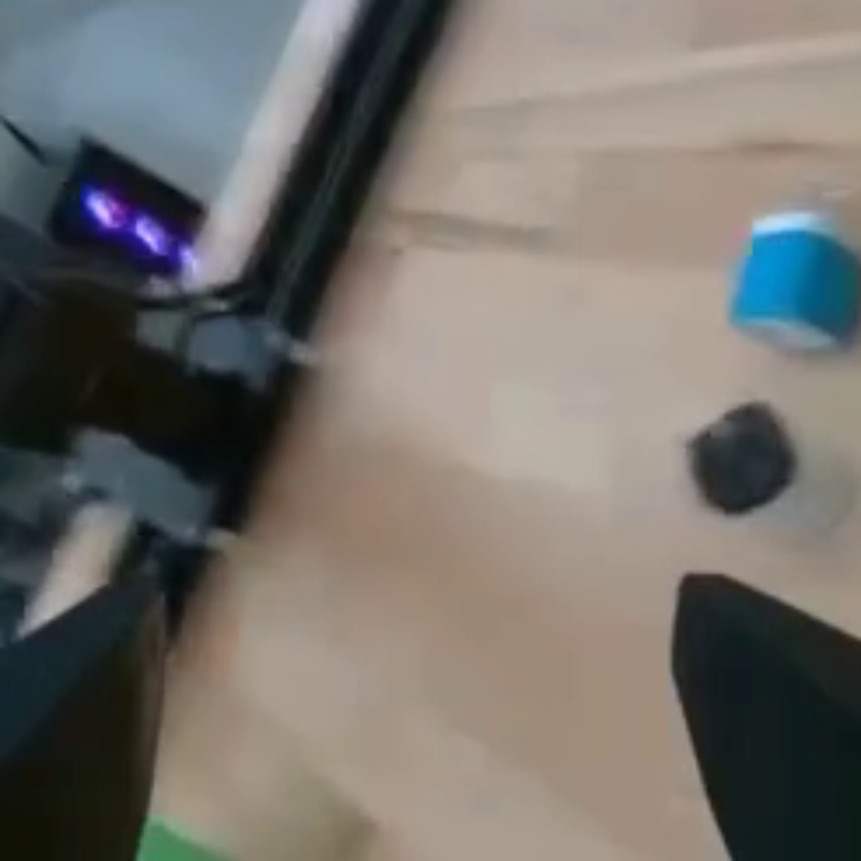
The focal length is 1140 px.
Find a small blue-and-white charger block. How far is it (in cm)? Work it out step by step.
Pixel: (796, 302)
Opposite edges: (793, 348), (803, 211)
Apparent size = √((803 − 793)² + (348 − 211)²) = 137 px
Real size ≈ 4.2 cm
Depth = focal length × real size / apparent size = 1140 × 4.2 / 137 = 34.9 cm
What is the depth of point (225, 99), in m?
2.962
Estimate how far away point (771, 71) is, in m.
0.421
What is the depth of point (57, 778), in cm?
7.5
